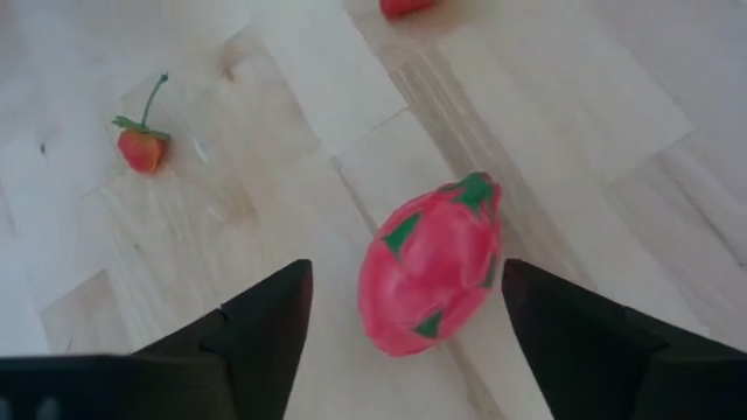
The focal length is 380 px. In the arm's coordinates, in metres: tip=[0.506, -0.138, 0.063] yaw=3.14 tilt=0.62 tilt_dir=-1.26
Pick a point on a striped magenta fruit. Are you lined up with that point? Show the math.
Striped magenta fruit: at (434, 250)
Spot straight below the gripper: (418, 282)
Offset right in the image ≈ 0.005 m
Offset up in the image ≈ 0.010 m
Image right, in the arm's axes = (cos(yaw), sin(yaw)) = (cos(3.14), sin(3.14)) = (-1.000, 0.002)
Image up, in the arm's axes = (-sin(yaw), cos(yaw)) = (-0.002, -1.000)
Move = offset right · image right + offset up · image up = 0.005 · (-1.000, 0.002) + 0.010 · (-0.002, -1.000) = (-0.005, -0.010) m
Goal = tip + move = (0.506, -0.138) + (-0.005, -0.010) = (0.501, -0.148) m
Distance to move = √((-0.005)² + (-0.010)²) = 0.011 m
Lined up (within 0.02 m)? 0.011 < 0.02, so yes
